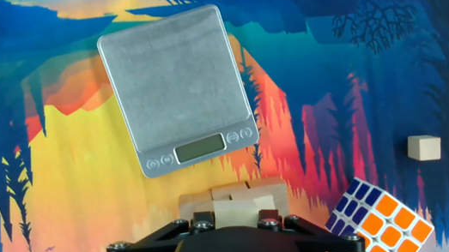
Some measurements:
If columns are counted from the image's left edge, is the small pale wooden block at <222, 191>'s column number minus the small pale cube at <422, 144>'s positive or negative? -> Negative.
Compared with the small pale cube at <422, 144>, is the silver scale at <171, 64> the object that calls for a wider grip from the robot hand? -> Yes.
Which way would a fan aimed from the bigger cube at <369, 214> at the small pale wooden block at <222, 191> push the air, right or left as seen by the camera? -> Left.
